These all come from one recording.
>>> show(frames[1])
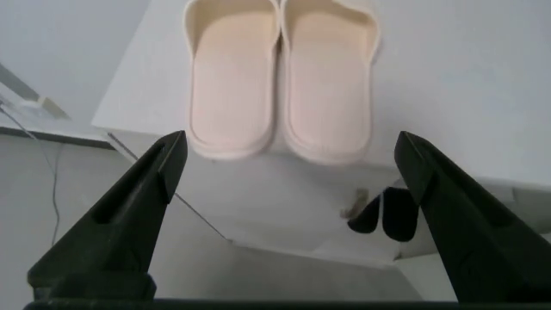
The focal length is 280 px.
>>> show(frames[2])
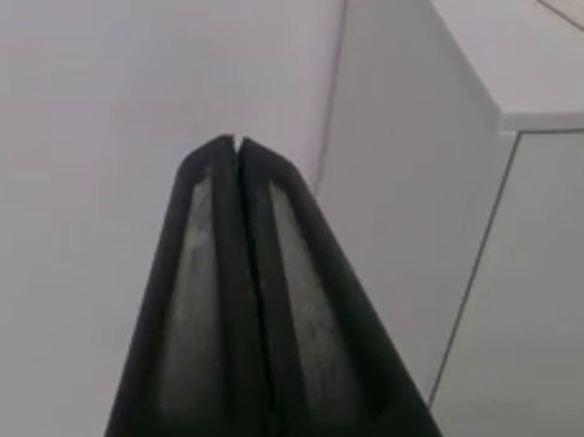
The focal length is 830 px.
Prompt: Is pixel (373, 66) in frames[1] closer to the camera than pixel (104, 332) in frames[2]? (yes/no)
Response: Yes

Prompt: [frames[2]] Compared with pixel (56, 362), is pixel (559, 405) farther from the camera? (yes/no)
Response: No

